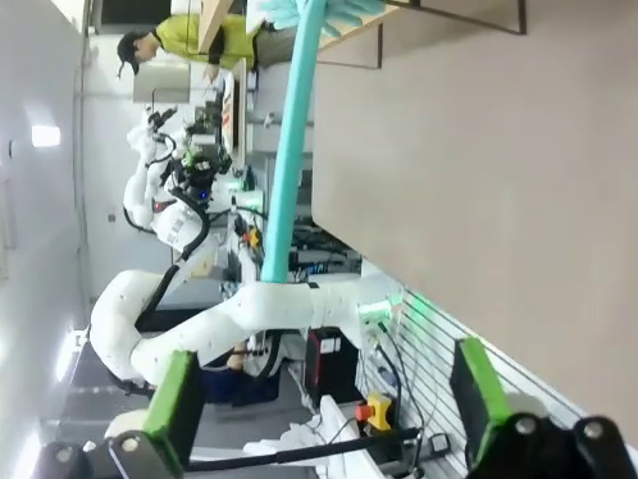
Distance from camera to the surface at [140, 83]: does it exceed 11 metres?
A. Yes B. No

B

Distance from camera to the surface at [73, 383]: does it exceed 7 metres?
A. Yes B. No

B

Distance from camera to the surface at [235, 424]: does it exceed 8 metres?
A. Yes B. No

B

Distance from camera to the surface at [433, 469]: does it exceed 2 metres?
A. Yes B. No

B

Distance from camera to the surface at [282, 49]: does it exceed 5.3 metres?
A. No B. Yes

A

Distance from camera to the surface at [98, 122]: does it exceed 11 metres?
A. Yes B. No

B

